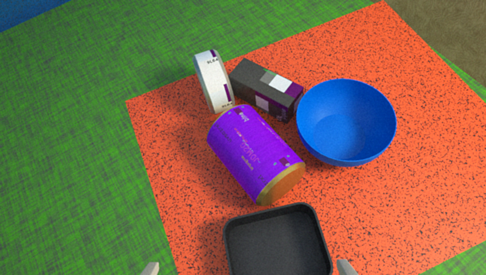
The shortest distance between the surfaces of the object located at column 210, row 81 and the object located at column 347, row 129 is 0.085 m.
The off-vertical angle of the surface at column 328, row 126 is 90 degrees.
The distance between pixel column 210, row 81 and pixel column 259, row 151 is 0.116 m.
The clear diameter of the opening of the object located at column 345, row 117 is 0.116 m.
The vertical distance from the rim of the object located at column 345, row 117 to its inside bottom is 0.048 m.
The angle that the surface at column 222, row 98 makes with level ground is 72 degrees.
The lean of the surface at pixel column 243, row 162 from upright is 51 degrees.
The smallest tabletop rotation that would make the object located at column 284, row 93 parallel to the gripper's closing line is 37 degrees.
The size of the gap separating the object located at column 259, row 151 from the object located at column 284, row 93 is 0.025 m.
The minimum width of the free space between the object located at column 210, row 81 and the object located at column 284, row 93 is 0.004 m.
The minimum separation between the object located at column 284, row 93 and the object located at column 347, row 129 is 0.010 m.
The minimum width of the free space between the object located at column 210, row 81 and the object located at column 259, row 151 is 0.021 m.
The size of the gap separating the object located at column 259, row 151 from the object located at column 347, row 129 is 0.017 m.
